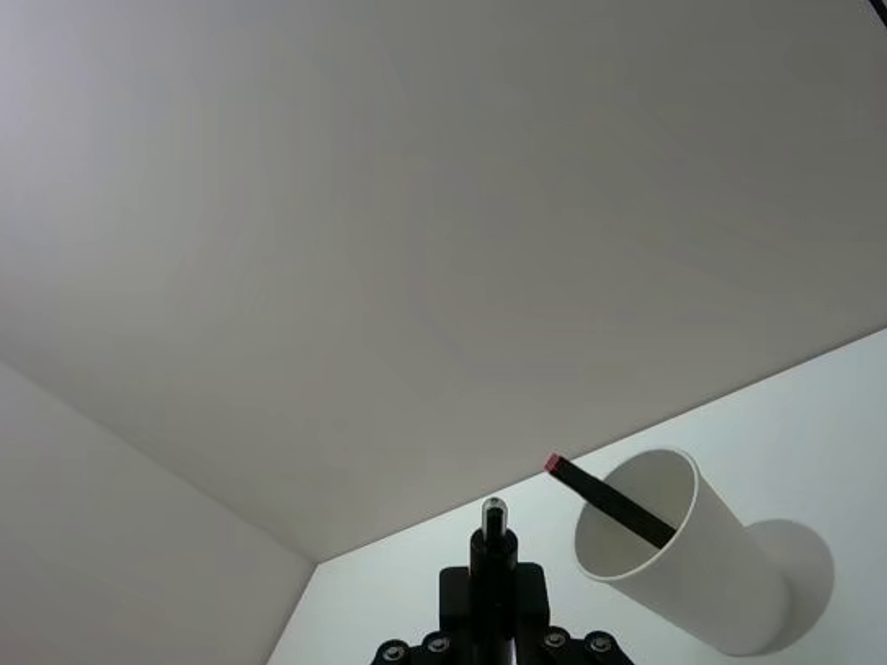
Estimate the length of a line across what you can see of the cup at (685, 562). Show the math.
Physical size ≈ 7.5 cm
Edge pixels: (657, 613), (721, 500)
Apparent size = √((721 − 657)² + (613 − 500)²) = 130 px
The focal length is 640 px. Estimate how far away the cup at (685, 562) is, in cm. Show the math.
Distance from the camera = focal length × physical size / apparent size = 640 × 7.5 / 130 = 36.9 cm
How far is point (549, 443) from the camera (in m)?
0.645
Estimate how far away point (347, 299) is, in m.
0.563
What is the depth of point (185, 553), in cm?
80.3
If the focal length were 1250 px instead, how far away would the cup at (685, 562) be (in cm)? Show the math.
Distance from the camera = focal length × physical size / apparent size = 1250 × 7.5 / 130 = 72.1 cm
